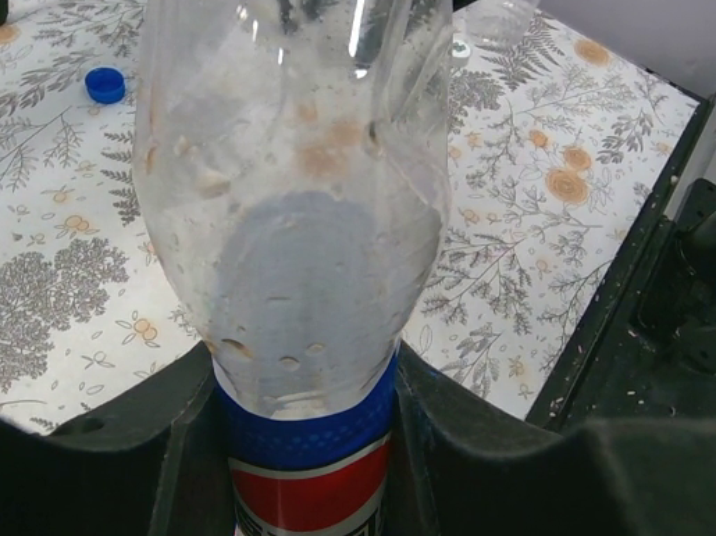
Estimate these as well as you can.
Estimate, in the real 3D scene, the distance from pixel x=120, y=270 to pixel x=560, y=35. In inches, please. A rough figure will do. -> Approx. 21 inches.
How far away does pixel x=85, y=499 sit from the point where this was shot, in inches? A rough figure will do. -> Approx. 2 inches.
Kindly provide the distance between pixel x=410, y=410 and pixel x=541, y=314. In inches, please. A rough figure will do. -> Approx. 14 inches.
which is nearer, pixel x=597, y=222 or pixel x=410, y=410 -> Pixel x=410, y=410.
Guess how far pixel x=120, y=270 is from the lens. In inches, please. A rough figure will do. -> Approx. 14 inches.
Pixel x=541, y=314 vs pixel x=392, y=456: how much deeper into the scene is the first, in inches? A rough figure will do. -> Approx. 13 inches.
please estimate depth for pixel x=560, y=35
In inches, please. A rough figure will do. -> Approx. 25 inches.
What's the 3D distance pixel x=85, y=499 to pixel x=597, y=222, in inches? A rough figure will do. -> Approx. 19 inches.
